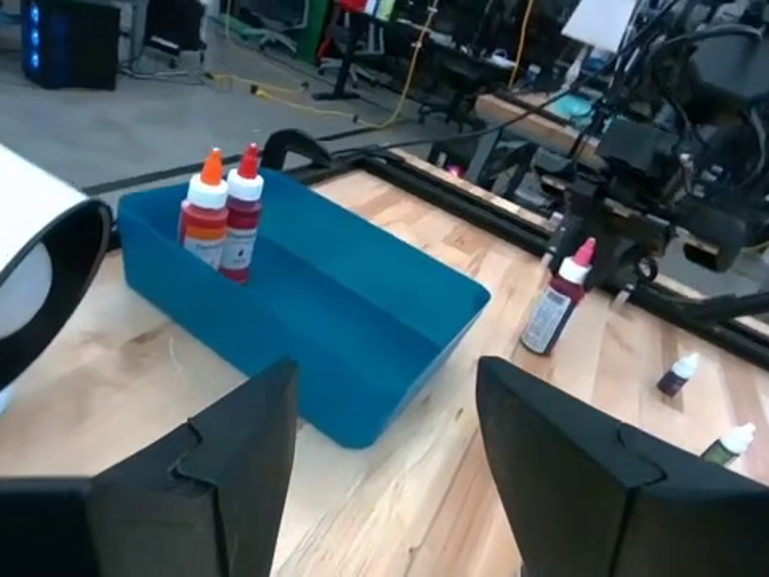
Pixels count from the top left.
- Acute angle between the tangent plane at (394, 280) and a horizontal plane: 84 deg
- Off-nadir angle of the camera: 61 deg
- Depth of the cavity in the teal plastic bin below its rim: 2.5 inches
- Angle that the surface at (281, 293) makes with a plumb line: 89 deg
